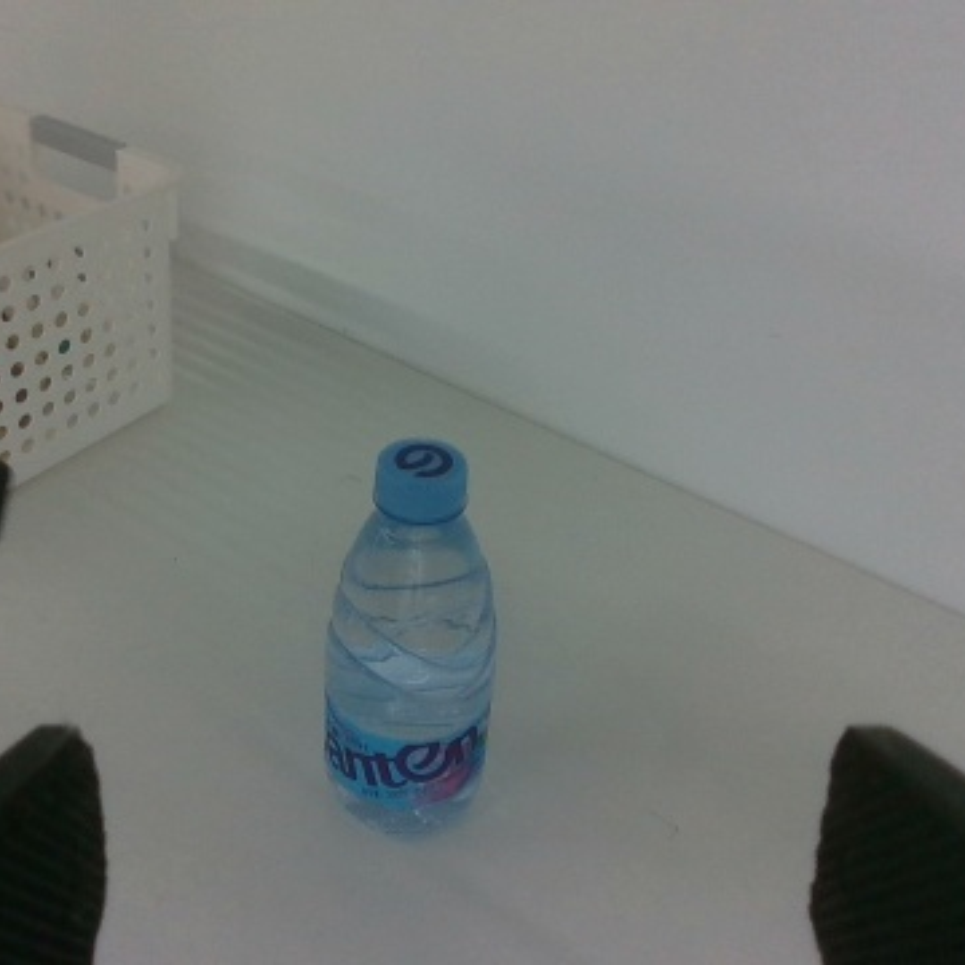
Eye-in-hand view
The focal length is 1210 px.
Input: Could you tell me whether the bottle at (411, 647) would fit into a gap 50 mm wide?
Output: no
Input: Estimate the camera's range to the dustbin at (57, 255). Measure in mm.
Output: about 613 mm
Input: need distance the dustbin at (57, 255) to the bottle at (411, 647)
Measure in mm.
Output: about 314 mm
